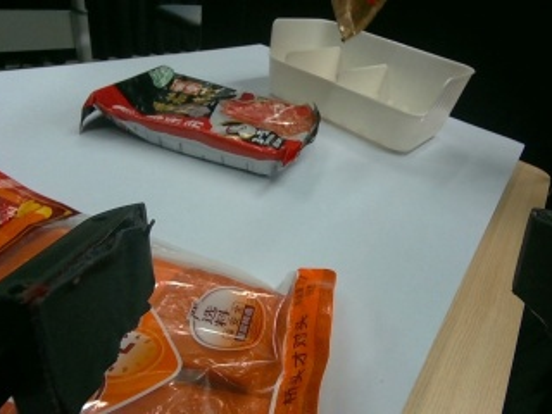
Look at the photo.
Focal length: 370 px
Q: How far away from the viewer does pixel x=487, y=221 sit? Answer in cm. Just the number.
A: 33.6
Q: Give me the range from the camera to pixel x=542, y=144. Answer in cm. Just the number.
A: 56.8
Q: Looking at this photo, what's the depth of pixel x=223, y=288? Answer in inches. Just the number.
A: 7.3
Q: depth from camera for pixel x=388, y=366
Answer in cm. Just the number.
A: 19.3
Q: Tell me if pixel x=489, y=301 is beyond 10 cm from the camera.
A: yes
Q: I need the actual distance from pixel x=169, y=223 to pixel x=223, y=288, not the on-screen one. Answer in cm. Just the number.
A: 8.9
